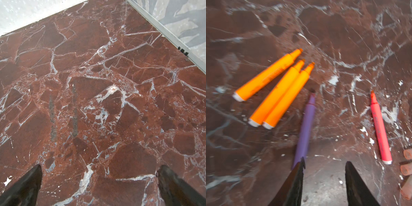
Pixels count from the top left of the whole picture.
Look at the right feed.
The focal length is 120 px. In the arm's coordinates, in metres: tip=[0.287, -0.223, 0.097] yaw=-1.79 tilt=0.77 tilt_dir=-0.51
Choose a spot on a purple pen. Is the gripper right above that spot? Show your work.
Purple pen: at (305, 128)
Going straight down, the gripper lands at: (307, 153)
Error right in the image: about -0.006 m
Error up in the image: about 0.035 m
Image right, in the arm's axes = (cos(yaw), sin(yaw)) = (cos(-1.79), sin(-1.79)) = (-0.217, -0.976)
Image up, in the arm's axes = (-sin(yaw), cos(yaw)) = (0.976, -0.217)
Move = error right * image right + error up * image up = -0.006 * (-0.217, -0.976) + 0.035 * (0.976, -0.217) = (0.035, -0.002) m
Target = tip + move = (0.287, -0.223) + (0.035, -0.002) = (0.322, -0.225) m
Distance to move = sqrt(0.035^2 + (-0.002)^2) = 0.035 m
Lined up (within 0.02 m)? 0.035 >= 0.02, so no
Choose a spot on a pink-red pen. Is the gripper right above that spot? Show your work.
Pink-red pen: at (380, 128)
Going straight down, the gripper lands at: (307, 153)
Error right in the image: about 0.127 m
Error up in the image: about 0.034 m
Image right, in the arm's axes = (cos(yaw), sin(yaw)) = (cos(-1.79), sin(-1.79)) = (-0.217, -0.976)
Image up, in the arm's axes = (-sin(yaw), cos(yaw)) = (0.976, -0.217)
Move = error right * image right + error up * image up = 0.127 * (-0.217, -0.976) + 0.034 * (0.976, -0.217) = (0.006, -0.131) m
Target = tip + move = (0.287, -0.223) + (0.006, -0.131) = (0.293, -0.354) m
Distance to move = sqrt(0.006^2 + (-0.131)^2) = 0.131 m
Lined up (within 0.02 m)? 0.131 >= 0.02, so no
